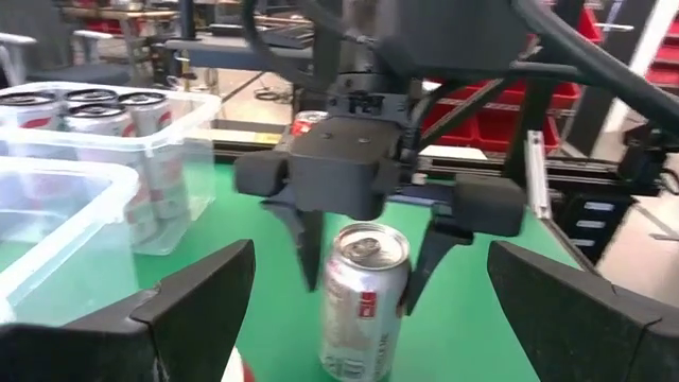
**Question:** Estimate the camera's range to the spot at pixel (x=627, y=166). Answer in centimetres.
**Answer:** Roughly 62.7 cm.

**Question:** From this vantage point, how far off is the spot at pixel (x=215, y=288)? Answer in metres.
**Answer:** The spot at pixel (x=215, y=288) sits about 0.079 m away.

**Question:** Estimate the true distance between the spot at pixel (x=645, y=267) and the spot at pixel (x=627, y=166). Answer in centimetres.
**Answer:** About 164.5 cm, straight-line.

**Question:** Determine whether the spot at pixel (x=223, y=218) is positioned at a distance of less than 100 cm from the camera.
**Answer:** Yes.

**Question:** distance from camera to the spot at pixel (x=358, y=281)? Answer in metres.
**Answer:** Looks like 0.226 m.

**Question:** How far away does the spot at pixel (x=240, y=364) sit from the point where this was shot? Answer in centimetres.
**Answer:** It's roughly 15.5 cm from the lens.

